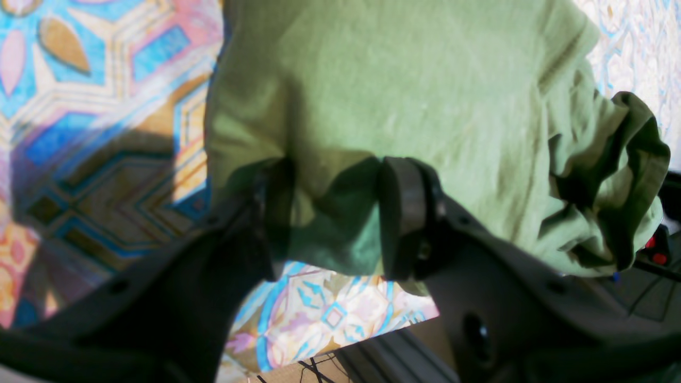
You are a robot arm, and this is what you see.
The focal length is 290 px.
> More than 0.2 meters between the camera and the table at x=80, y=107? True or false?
False
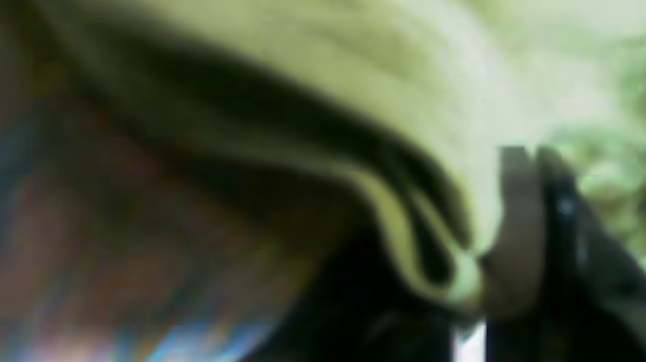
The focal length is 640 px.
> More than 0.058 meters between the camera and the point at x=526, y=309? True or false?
True
